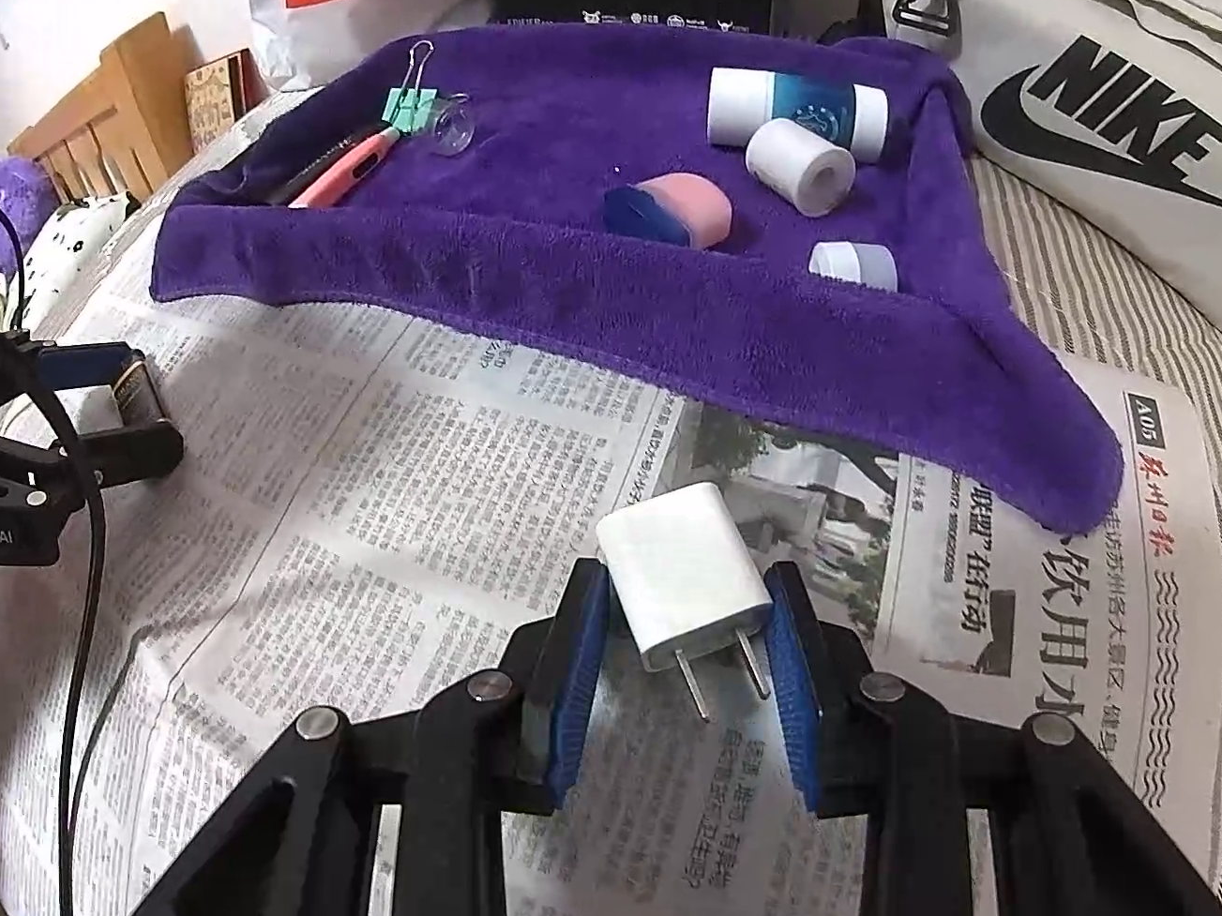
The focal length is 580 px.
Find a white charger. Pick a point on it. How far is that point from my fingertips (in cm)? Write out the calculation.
Where the fingertips would meet: at (690, 590), depth: about 12.9 cm
White charger: at (682, 578), depth: about 10.5 cm
Forward = object depth - fingertip depth = 10.5 - 12.9 = -2.4 cm
Right of the fingertips: about -0.2 cm
Down from the fingertips: about -0.9 cm
Total distance = sqrt(forward^2 + right^2 + down^2) = sqrt((-2.4)^2 + (-0.2)^2 + (-0.9)^2) = 2.6 cm
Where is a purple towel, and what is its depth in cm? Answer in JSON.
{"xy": [580, 292], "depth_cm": 14.9}
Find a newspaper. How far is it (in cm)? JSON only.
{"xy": [393, 497], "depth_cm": 14.0}
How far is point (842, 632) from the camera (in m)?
0.096
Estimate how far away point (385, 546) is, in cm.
13.2
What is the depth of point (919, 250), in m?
0.176
